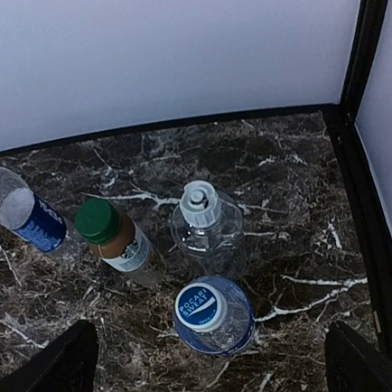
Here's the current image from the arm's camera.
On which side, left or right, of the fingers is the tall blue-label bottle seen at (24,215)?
left
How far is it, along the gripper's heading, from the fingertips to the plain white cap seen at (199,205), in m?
0.150 m
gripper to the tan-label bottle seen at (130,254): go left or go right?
left
